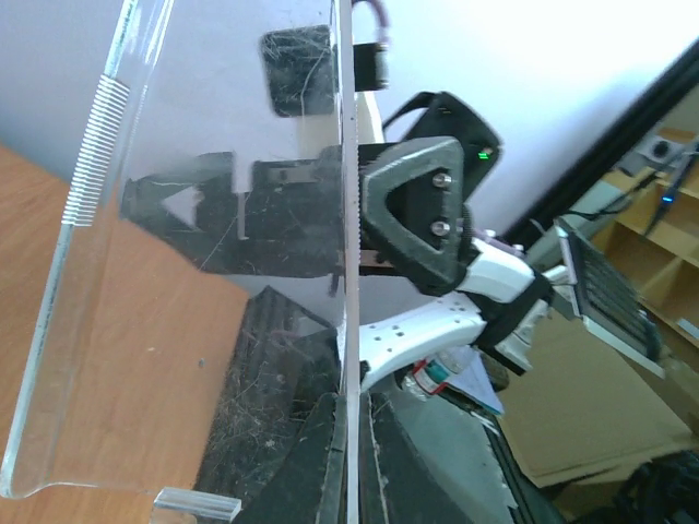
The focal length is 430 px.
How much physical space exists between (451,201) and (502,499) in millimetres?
727

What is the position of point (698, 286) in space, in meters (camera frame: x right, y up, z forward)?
(2.804, -0.186, 3.362)

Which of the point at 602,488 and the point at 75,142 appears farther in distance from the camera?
the point at 602,488

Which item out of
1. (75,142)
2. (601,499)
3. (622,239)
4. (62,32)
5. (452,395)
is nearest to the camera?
(62,32)

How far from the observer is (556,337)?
2.854 m

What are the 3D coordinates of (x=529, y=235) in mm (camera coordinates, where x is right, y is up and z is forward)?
(327, 50, 761)

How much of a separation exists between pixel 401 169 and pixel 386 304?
0.643 meters

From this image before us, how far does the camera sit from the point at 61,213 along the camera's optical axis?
565mm

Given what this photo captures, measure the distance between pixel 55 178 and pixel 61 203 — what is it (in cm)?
6.2

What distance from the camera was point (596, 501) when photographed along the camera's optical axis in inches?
93.45

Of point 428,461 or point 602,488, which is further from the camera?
point 602,488

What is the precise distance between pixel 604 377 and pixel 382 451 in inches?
121.27

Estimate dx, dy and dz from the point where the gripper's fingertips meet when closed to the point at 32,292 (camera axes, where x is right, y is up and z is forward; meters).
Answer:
(-0.331, 0.005, 0.349)

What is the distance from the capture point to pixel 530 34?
0.642 m

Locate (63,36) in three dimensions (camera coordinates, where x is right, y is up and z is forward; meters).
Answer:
(-0.391, 0.314, 0.586)

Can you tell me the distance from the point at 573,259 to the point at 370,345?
1.297ft

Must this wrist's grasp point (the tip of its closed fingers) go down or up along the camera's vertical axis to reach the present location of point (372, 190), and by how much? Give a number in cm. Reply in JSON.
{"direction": "up", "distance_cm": 6.0}

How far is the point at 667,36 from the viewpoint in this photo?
2.143 ft

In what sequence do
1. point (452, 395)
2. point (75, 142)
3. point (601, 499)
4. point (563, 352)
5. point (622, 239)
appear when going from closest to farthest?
point (75, 142) → point (452, 395) → point (601, 499) → point (563, 352) → point (622, 239)

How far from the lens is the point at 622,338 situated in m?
0.697

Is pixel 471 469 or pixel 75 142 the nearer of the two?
pixel 75 142

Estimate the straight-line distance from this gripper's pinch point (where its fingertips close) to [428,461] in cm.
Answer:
65.9

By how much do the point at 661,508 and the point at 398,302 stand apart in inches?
93.99

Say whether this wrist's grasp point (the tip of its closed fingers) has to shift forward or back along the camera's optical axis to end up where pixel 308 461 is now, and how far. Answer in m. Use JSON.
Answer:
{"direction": "back", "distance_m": 0.032}

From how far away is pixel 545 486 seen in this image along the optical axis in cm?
257.7

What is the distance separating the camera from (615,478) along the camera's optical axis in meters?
2.358

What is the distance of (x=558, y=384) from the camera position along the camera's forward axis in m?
2.732
